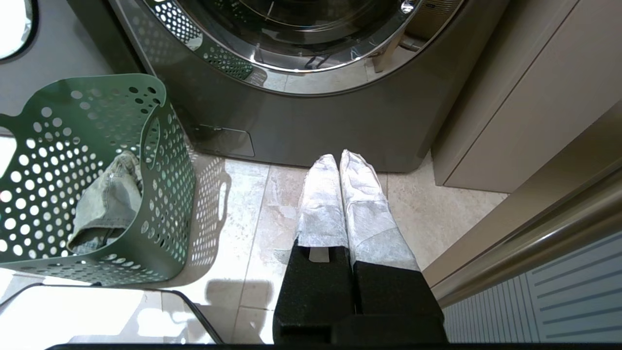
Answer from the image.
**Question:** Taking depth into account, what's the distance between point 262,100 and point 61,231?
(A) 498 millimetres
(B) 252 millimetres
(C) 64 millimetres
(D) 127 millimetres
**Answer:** (A) 498 millimetres

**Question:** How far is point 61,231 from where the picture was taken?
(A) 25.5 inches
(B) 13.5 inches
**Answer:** (A) 25.5 inches

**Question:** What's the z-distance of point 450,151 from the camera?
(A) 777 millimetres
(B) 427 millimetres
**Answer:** (A) 777 millimetres

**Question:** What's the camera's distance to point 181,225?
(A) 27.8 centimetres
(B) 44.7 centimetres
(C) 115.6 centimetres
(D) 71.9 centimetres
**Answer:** (D) 71.9 centimetres

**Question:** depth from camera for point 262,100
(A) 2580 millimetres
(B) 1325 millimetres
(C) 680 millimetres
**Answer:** (C) 680 millimetres

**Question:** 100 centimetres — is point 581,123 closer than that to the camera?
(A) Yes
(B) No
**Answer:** (A) Yes

